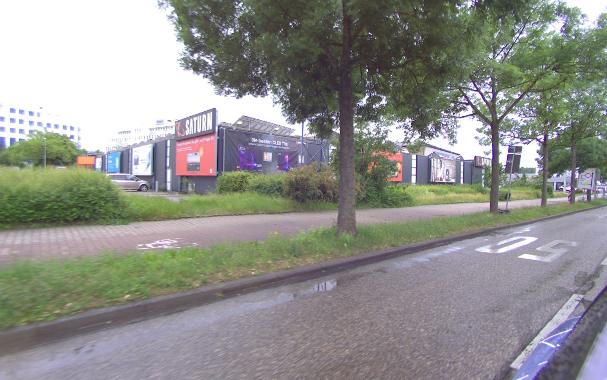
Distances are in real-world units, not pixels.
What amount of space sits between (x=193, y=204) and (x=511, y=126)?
1900 centimetres

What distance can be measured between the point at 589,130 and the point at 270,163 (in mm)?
25811

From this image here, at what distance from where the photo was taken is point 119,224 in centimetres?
886

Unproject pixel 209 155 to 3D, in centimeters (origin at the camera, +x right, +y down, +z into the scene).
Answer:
(-649, -215, 2273)

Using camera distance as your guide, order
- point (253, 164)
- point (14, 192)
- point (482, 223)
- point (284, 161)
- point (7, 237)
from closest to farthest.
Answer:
1. point (7, 237)
2. point (14, 192)
3. point (482, 223)
4. point (253, 164)
5. point (284, 161)

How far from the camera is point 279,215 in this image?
1241 cm

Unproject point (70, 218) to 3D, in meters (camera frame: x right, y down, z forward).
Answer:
(-6.37, 0.84, 8.71)

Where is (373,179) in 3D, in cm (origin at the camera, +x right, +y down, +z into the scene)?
(440, -39, 1870)

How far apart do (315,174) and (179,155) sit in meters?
16.1

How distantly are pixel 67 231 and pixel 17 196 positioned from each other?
6.10 ft

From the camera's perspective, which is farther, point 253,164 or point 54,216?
point 253,164

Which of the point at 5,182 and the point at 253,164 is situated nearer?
the point at 5,182

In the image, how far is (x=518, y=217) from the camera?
14.0 metres

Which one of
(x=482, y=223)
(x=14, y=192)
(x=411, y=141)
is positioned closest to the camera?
(x=14, y=192)

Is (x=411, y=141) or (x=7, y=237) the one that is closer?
(x=7, y=237)

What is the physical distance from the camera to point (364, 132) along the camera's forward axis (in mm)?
18792

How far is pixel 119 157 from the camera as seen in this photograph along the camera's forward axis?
1742 inches

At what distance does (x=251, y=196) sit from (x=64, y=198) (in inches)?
293

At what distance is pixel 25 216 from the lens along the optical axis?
8.13m

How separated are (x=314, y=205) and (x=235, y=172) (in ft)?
25.7

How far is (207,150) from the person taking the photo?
22967mm

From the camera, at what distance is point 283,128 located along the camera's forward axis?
1176 inches

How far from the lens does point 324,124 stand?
37.4 feet
